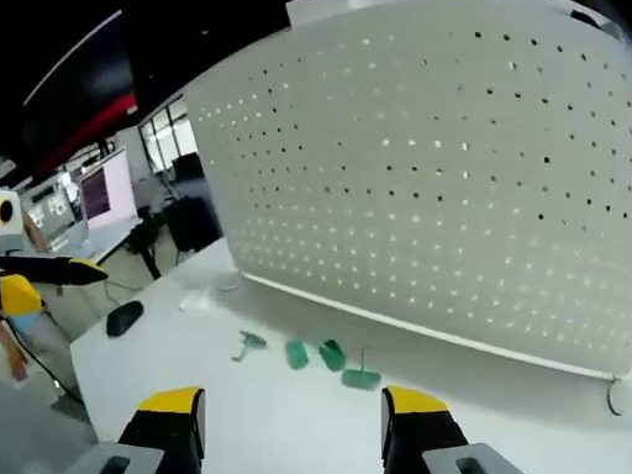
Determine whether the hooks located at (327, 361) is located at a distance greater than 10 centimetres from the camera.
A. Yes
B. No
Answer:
A
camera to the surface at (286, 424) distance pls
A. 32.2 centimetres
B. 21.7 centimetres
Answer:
B
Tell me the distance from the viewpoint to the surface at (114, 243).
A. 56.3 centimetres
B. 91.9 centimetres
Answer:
A
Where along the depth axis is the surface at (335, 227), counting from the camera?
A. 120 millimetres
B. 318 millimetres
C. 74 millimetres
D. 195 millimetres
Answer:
B
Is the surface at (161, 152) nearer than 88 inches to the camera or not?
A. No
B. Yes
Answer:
A
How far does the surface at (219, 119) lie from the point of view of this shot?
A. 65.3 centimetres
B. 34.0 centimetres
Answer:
B
